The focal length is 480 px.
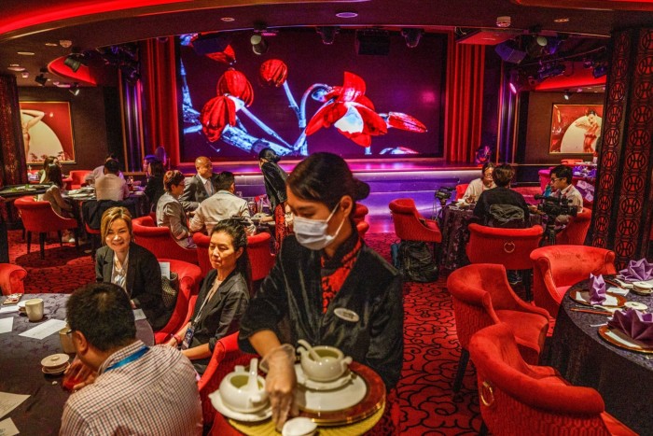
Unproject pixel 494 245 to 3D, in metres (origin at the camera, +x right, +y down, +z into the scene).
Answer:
(1.56, 0.25, 4.45)

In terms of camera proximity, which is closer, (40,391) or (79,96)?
(40,391)

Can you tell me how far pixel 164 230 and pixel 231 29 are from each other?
8.13ft

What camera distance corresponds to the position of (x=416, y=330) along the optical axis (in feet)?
13.4

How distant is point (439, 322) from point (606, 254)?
1.44 metres

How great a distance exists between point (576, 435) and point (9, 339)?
2.37 meters

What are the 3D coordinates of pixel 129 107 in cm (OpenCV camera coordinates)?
(-427, -238, 1041)

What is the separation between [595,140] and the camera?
45.4 feet

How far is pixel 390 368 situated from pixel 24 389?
1.39m

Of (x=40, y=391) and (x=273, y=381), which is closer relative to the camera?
(x=273, y=381)

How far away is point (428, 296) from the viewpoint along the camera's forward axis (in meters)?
4.92

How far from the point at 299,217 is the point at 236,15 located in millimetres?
3990

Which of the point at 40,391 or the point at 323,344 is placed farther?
the point at 40,391

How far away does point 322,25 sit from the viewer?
5.49 meters

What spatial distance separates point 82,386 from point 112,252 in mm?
1412

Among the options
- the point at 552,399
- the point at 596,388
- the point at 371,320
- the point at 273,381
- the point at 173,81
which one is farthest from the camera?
the point at 173,81

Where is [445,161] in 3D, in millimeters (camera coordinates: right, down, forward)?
(2973, -1423, 12023)

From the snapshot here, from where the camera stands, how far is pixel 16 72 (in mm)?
8008

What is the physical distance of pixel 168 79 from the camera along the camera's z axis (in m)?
10.5

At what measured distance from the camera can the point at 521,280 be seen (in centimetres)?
536

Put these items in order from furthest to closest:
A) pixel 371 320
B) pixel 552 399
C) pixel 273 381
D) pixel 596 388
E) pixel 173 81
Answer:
pixel 173 81
pixel 596 388
pixel 552 399
pixel 371 320
pixel 273 381

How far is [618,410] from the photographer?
2033 mm

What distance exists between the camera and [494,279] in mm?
3191
